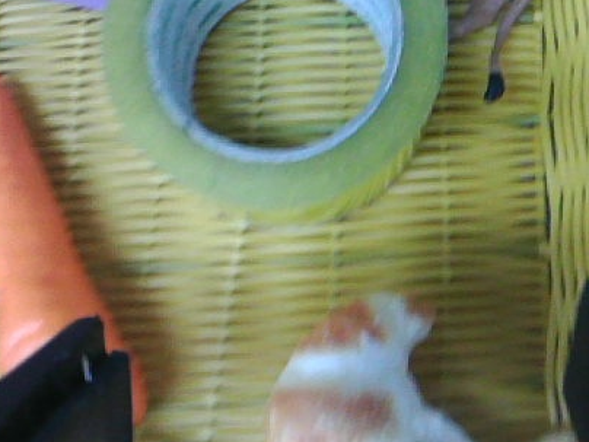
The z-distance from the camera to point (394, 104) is 222 mm.
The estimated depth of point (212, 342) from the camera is 263 mm.
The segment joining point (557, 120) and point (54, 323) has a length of 184 mm.
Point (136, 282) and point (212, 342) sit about 36 mm from each other.
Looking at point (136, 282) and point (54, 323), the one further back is point (136, 282).
